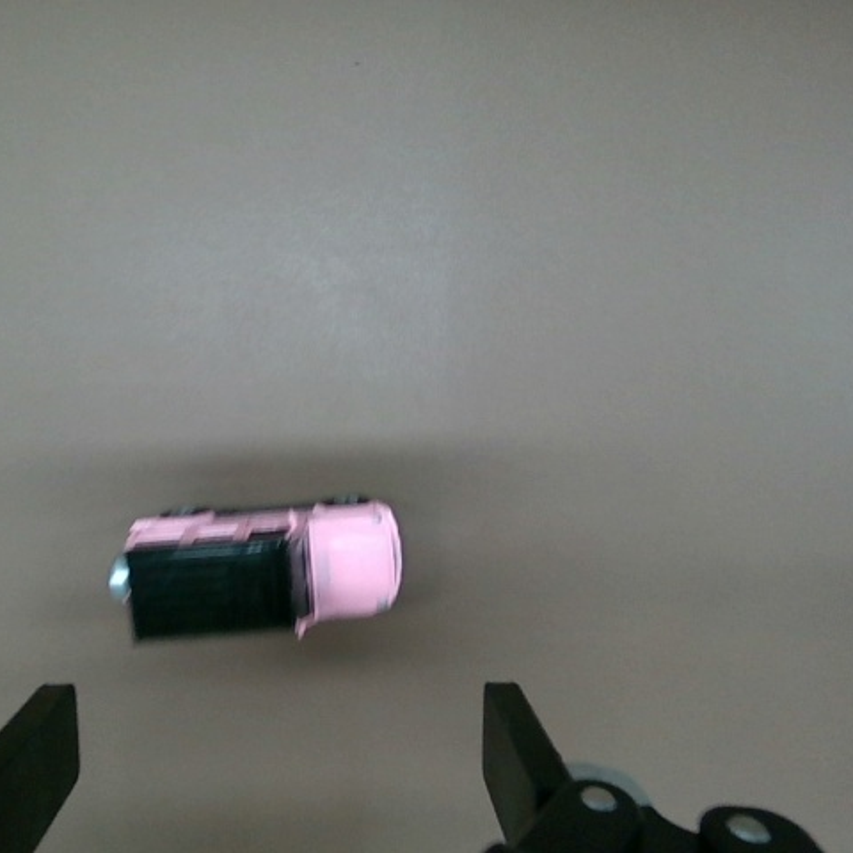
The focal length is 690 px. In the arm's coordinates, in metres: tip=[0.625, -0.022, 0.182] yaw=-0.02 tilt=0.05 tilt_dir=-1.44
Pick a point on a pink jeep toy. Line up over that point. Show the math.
Pink jeep toy: at (199, 569)
Where the gripper would land: (300, 528)
Error right in the picture ~ -0.042 m
Error up in the picture ~ -0.012 m
Picture right, in the arm's axes = (cos(yaw), sin(yaw)) = (cos(-0.02), sin(-0.02)) = (1.000, -0.020)
Picture up, in the arm's axes = (-sin(yaw), cos(yaw)) = (0.020, 1.000)
Move = error right * picture right + error up * picture up = -0.042 * (1.000, -0.020) + (-0.012) * (0.020, 1.000) = (-0.042, -0.011) m
Goal = tip + move = (0.625, -0.022) + (-0.042, -0.011) = (0.583, -0.033) m
Distance to move = sqrt((-0.042)**2 + (-0.011)**2) = 0.043 m
Lined up already (within 0.02 m)? 0.043 >= 0.02, so no
